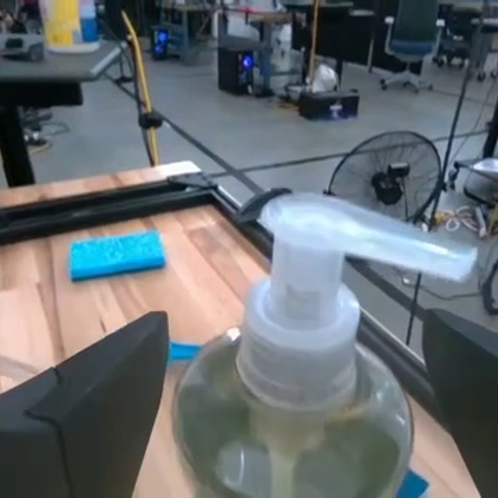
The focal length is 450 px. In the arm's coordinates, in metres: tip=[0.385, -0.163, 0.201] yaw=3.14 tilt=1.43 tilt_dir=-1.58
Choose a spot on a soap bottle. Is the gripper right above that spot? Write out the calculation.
Soap bottle: pixel (292, 412)
Going straight down, the gripper lands at: (299, 327)
Gap right in the image ≈ -0.003 m
Gap up in the image ≈ -0.022 m
Image right, in the arm's axes = (cos(yaw), sin(yaw)) = (cos(3.14), sin(3.14)) = (-1.000, 0.002)
Image up, in the arm's axes = (-sin(yaw), cos(yaw)) = (-0.002, -1.000)
Move = gap right × image right + gap up × image up = -0.003 × (-1.000, 0.002) + (-0.022) × (-0.002, -1.000) = (0.003, 0.022) m
Target = tip + move = (0.385, -0.163) + (0.003, 0.022) = (0.388, -0.141) m
Length of the move = √(0.003² + 0.022²) = 0.022 m
Lined up (within 0.02 m)? 0.022 ≥ 0.02, so no
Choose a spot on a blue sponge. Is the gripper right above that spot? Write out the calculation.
Blue sponge: pixel (104, 256)
Going straight down, the gripper lands at: (299, 327)
Gap right in the image ≈ -0.177 m
Gap up in the image ≈ 0.356 m
Image right, in the arm's axes = (cos(yaw), sin(yaw)) = (cos(3.14), sin(3.14)) = (-1.000, 0.002)
Image up, in the arm's axes = (-sin(yaw), cos(yaw)) = (-0.002, -1.000)
Move = gap right × image right + gap up × image up = -0.177 × (-1.000, 0.002) + 0.356 × (-0.002, -1.000) = (0.176, -0.356) m
Target = tip + move = (0.385, -0.163) + (0.176, -0.356) = (0.561, -0.519) m
Length of the move = √(0.176² + (-0.356)²) = 0.397 m
Lined up (within 0.02 m)? 0.397 ≥ 0.02, so no
